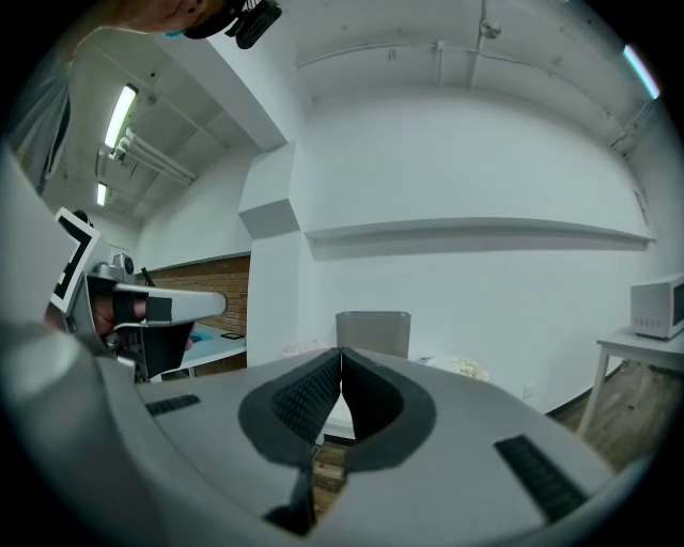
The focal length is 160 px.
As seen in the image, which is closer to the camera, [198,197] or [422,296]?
[422,296]

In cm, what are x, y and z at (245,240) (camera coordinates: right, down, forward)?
(-73.9, -24.6, 112.6)

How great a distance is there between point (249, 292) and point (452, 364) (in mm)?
1142

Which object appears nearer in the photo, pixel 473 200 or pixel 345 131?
pixel 473 200

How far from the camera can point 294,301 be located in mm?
864

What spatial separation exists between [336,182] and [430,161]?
1.982 feet

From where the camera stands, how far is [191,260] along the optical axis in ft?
4.38

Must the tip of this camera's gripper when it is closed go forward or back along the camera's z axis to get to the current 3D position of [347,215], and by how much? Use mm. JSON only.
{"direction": "forward", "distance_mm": 783}

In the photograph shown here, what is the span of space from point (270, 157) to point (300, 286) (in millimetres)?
928

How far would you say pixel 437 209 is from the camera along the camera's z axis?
0.75 m

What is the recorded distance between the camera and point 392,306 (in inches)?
35.42

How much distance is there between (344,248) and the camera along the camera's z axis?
103.5 cm

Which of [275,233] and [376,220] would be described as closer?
[376,220]

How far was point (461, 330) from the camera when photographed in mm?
767

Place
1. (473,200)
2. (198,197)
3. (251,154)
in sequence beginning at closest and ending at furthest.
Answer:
(473,200), (251,154), (198,197)

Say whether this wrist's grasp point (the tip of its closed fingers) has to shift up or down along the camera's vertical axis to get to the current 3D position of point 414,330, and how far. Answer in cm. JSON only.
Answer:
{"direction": "down", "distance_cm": 27.6}

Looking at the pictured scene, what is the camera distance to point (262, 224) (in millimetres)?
950

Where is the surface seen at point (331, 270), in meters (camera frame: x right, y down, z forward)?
(-0.061, -0.013, 1.034)

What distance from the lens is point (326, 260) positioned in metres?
1.06

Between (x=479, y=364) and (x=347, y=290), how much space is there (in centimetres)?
92.6

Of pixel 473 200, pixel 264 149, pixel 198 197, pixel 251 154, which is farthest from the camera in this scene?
pixel 198 197

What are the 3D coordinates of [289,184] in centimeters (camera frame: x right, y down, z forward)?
(-29.7, -50.5, 83.0)

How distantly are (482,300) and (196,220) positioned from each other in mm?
2702

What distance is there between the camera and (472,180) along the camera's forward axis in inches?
28.13

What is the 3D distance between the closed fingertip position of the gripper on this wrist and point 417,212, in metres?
0.88

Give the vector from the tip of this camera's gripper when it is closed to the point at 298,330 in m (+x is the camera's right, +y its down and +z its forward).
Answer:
(-0.224, 0.261, 0.727)

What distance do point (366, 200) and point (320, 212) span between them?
0.28 meters
